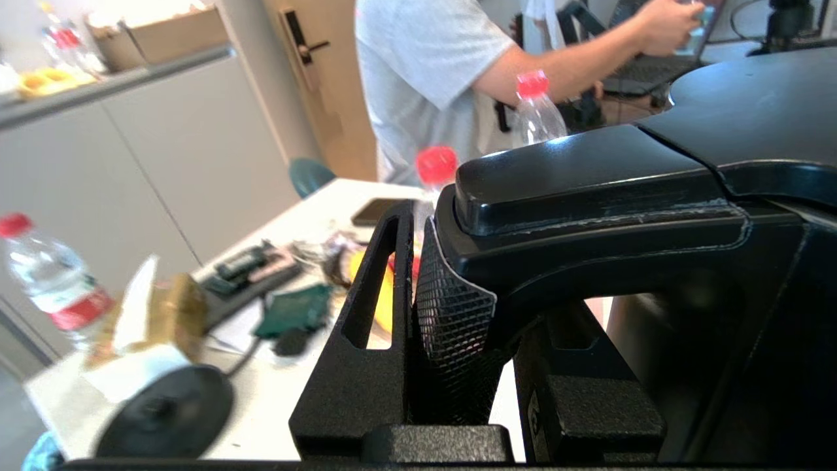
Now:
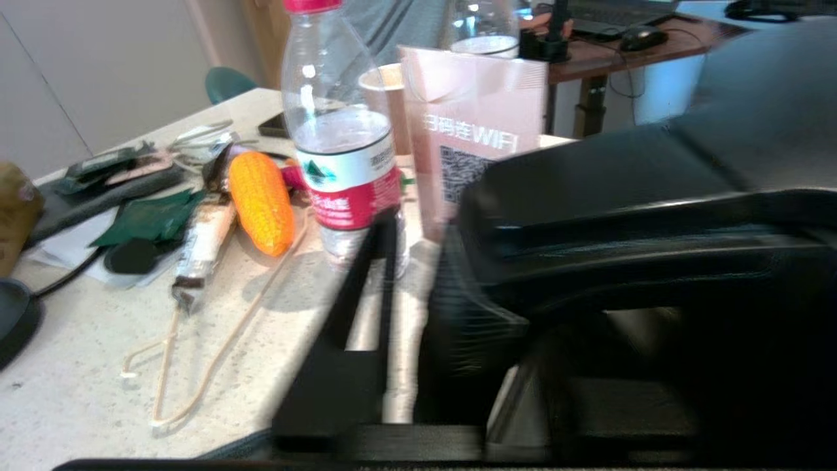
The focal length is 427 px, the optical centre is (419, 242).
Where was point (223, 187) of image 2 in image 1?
[345, 279]
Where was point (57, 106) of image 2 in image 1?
[161, 203]
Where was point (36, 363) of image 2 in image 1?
[243, 428]
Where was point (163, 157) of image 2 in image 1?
[284, 254]
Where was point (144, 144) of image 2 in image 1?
[265, 243]
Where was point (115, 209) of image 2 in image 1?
[258, 301]
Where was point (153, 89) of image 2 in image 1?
[233, 177]
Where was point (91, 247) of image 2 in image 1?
[254, 336]
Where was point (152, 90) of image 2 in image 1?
[232, 178]
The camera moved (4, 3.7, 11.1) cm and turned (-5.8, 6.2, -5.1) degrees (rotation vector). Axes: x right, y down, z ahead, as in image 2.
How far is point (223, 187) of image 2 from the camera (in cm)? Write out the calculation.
In image 1: (345, 279)
Lens distortion: small
Corrected for the turn = (345, 279) rotated by (5.8, -6.2, 5.1) degrees = (295, 227)
Disparity in x = 295 - 223 = 72 px
Pixels from centre = 295 - 419 = -124 px
Depth = (focal length · move right - pixels from centre · move ahead) / disparity = (427 · 4 - (-124) · 11.1) / 72 = (1708 - (-1376.4)) / 72 = 3084.4 / 72 = 42.8 cm
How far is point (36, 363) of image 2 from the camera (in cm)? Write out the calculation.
In image 1: (243, 428)
Lens distortion: small
Corrected for the turn = (243, 428) rotated by (5.8, -6.2, 5.1) degrees = (179, 369)
Disparity in x = 179 - 36 = 143 px
Pixels from centre = 179 - 419 = -240 px
Depth = (focal length · move right - pixels from centre · move ahead) / disparity = (427 · 4 - (-240) · 11.1) / 143 = (1708 - (-2664)) / 143 = 4372 / 143 = 30.6 cm
